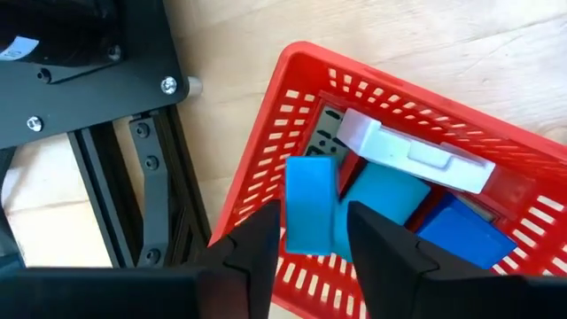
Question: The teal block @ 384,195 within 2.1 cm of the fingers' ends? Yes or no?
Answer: No.

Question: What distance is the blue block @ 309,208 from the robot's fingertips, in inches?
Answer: 0.3 in.

